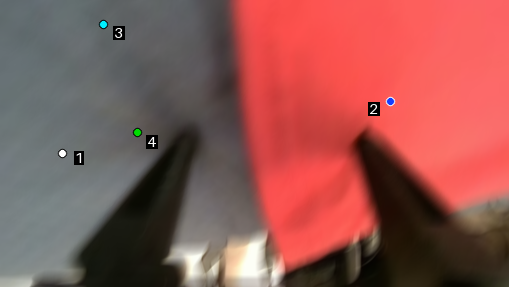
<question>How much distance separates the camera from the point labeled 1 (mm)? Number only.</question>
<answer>97</answer>
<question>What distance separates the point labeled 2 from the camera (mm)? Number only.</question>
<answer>114</answer>
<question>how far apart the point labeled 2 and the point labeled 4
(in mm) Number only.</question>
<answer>108</answer>
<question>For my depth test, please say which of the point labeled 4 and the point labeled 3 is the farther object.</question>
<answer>point labeled 4</answer>
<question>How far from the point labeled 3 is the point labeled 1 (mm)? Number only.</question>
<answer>51</answer>
